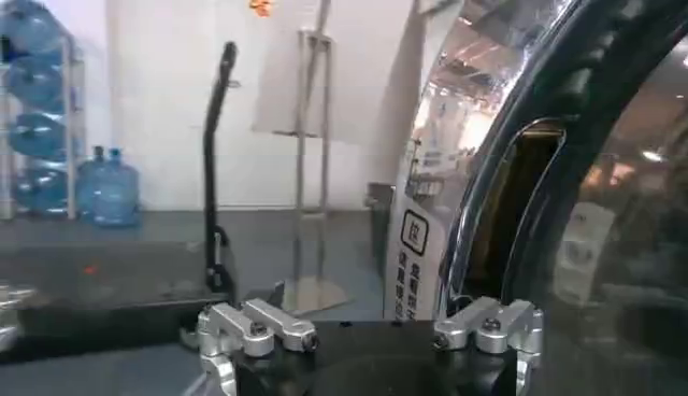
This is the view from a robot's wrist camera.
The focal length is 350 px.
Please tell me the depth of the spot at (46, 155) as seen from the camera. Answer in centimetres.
176.6 centimetres
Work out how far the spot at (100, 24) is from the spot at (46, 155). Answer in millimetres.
740 millimetres
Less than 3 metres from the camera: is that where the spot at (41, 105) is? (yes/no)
yes
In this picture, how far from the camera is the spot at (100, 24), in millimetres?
1830 millimetres
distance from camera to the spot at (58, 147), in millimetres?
1780 millimetres
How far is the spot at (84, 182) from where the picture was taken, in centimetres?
184.8 centimetres
